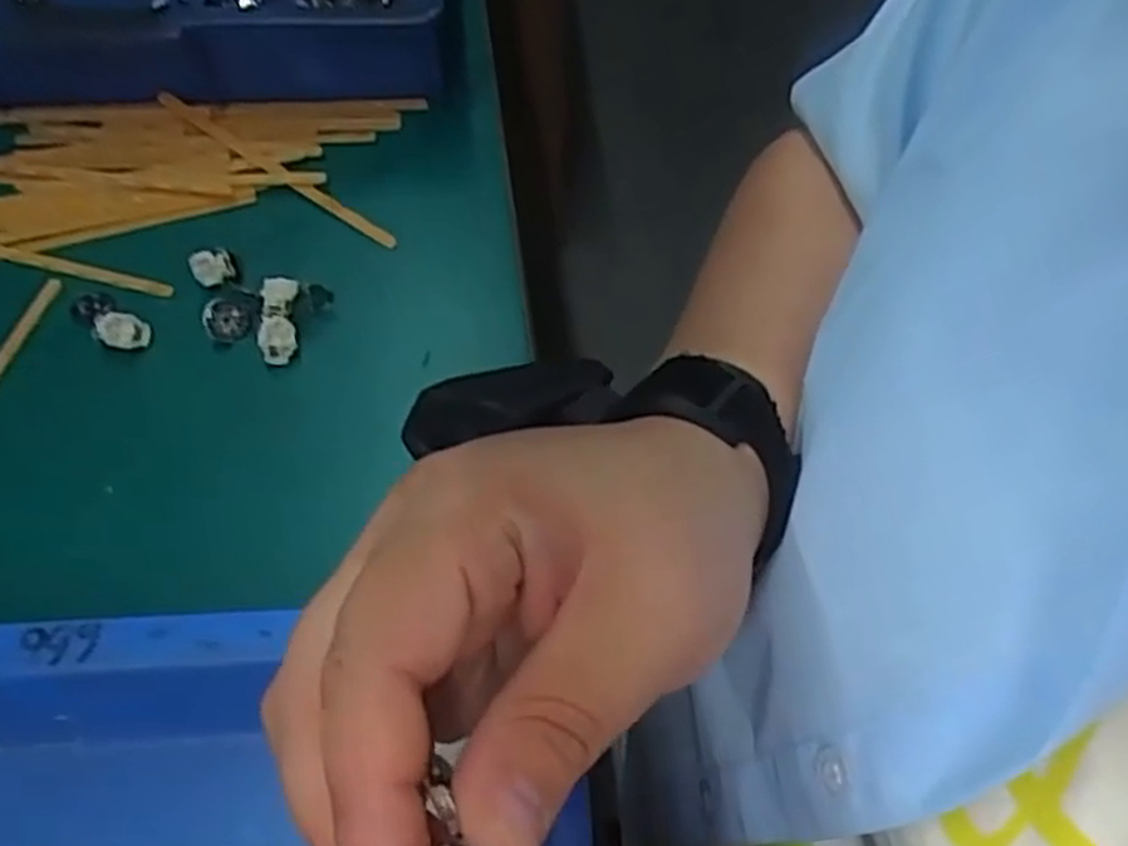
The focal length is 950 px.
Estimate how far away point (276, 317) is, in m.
0.35
